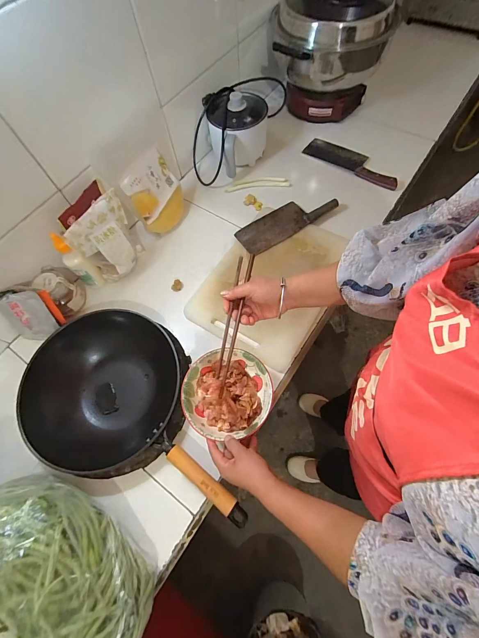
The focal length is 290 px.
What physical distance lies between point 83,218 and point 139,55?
366mm

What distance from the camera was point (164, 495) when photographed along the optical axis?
55.1 cm

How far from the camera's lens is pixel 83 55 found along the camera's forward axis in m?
0.559

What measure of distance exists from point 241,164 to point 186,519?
908 millimetres

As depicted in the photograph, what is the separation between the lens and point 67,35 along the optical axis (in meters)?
0.526

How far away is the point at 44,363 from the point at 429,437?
650mm

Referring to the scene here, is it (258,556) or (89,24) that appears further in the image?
(258,556)

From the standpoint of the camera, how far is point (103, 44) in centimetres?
55.8

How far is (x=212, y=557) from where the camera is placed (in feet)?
3.302

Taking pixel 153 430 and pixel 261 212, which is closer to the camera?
pixel 153 430

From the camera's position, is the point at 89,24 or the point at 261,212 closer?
the point at 89,24

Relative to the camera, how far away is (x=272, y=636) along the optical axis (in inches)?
35.84

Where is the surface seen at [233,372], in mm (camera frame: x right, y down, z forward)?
(-11, 111, 591)

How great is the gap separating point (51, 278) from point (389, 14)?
3.369 ft

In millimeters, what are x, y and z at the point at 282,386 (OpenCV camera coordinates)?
(91, 145, 609)

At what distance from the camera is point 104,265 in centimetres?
69.0

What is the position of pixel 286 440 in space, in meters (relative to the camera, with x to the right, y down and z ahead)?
(0.212, 0.543, 1.275)

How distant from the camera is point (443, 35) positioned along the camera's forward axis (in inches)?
42.23

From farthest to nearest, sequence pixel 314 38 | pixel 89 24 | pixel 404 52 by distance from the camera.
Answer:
pixel 404 52, pixel 314 38, pixel 89 24

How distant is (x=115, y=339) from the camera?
0.605 m

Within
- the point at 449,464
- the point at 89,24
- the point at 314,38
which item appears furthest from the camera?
the point at 314,38

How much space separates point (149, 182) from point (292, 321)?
1.592 feet

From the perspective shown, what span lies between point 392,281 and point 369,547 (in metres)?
0.323
